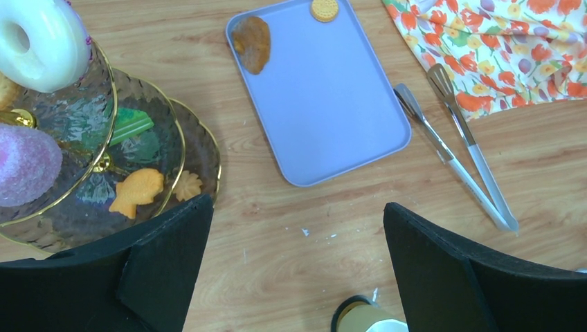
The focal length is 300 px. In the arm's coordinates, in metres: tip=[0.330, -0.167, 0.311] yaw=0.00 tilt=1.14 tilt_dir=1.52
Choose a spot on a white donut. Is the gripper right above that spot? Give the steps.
White donut: pixel (46, 50)
Where the gripper would land: (279, 235)
Offset right in the image ≈ -0.161 m
Offset up in the image ≈ 0.099 m
Image right, in the arm's axes = (cos(yaw), sin(yaw)) = (cos(0.00), sin(0.00)) = (1.000, 0.000)
Image up, in the arm's axes = (-sin(yaw), cos(yaw)) = (0.000, 1.000)
Move = offset right * image right + offset up * image up = -0.161 * (1.000, 0.000) + 0.099 * (0.000, 1.000) = (-0.161, 0.099) m
New position = tip + move = (0.330, -0.167) + (-0.161, 0.099) = (0.169, -0.068) m
Length of the move = sqrt((-0.161)^2 + 0.099^2) = 0.189 m
Lined up (within 0.02 m)? 0.189 >= 0.02, so no
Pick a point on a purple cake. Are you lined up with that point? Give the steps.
Purple cake: pixel (31, 158)
Where the gripper would land: (279, 235)
Offset right in the image ≈ -0.168 m
Offset up in the image ≈ 0.032 m
Image right, in the arm's axes = (cos(yaw), sin(yaw)) = (cos(0.00), sin(0.00)) = (1.000, 0.000)
Image up, in the arm's axes = (-sin(yaw), cos(yaw)) = (0.000, 1.000)
Move = offset right * image right + offset up * image up = -0.168 * (1.000, 0.000) + 0.032 * (0.000, 1.000) = (-0.168, 0.032) m
New position = tip + move = (0.330, -0.167) + (-0.168, 0.032) = (0.162, -0.135) m
Length of the move = sqrt((-0.168)^2 + 0.032^2) = 0.171 m
Lined up (within 0.02 m)? 0.171 >= 0.02, so no
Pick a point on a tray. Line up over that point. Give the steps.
Tray: pixel (335, 122)
Where the gripper would land: (279, 235)
Offset right in the image ≈ 0.083 m
Offset up in the image ≈ 0.177 m
Image right, in the arm's axes = (cos(yaw), sin(yaw)) = (cos(0.00), sin(0.00)) = (1.000, 0.000)
Image up, in the arm's axes = (-sin(yaw), cos(yaw)) = (0.000, 1.000)
Move = offset right * image right + offset up * image up = 0.083 * (1.000, 0.000) + 0.177 * (0.000, 1.000) = (0.083, 0.177) m
New position = tip + move = (0.330, -0.167) + (0.083, 0.177) = (0.413, 0.010) m
Length of the move = sqrt(0.083^2 + 0.177^2) = 0.195 m
Lined up to begin with (within 0.02 m)? 0.195 >= 0.02, so no
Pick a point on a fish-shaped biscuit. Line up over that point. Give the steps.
Fish-shaped biscuit: pixel (139, 188)
Where the gripper would land: (279, 235)
Offset right in the image ≈ -0.148 m
Offset up in the image ≈ 0.037 m
Image right, in the arm's axes = (cos(yaw), sin(yaw)) = (cos(0.00), sin(0.00)) = (1.000, 0.000)
Image up, in the arm's axes = (-sin(yaw), cos(yaw)) = (0.000, 1.000)
Move = offset right * image right + offset up * image up = -0.148 * (1.000, 0.000) + 0.037 * (0.000, 1.000) = (-0.148, 0.037) m
New position = tip + move = (0.330, -0.167) + (-0.148, 0.037) = (0.182, -0.130) m
Length of the move = sqrt((-0.148)^2 + 0.037^2) = 0.153 m
Lined up to begin with (within 0.02 m)? 0.153 >= 0.02, so no
